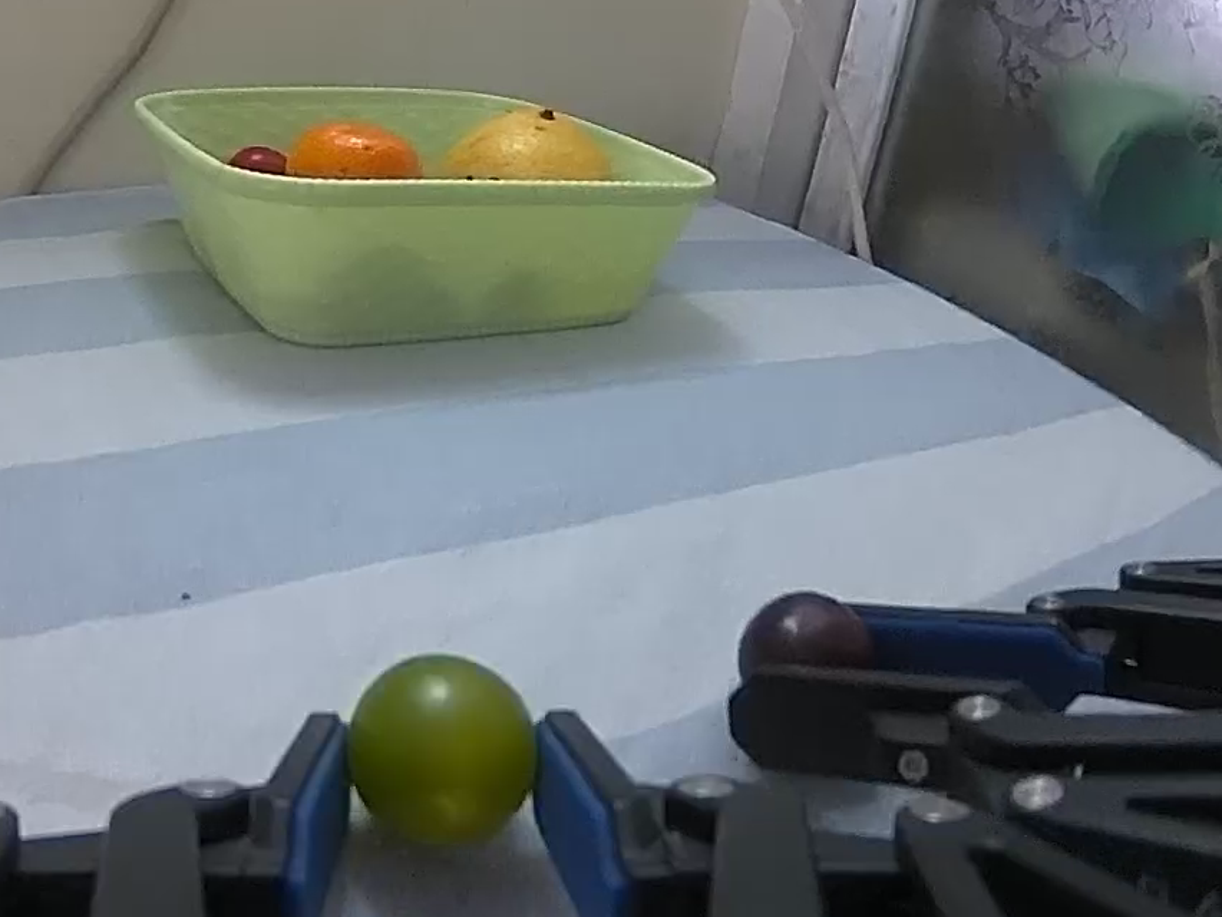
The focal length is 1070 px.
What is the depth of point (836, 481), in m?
0.28
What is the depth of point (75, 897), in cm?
9.0
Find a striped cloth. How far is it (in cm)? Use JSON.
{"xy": [145, 510], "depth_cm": 22.5}
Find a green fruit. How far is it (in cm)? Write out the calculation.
Position in the image: (442, 749)
Endpoints: (442, 653), (442, 847)
Span in pixels = 847 - 653 = 194 px
Physical span: about 2.7 cm
Distance from the camera = focal length * physical span / span in pixels = 1070 * 2.7 / 194 = 14.9 cm
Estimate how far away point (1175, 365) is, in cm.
46.5
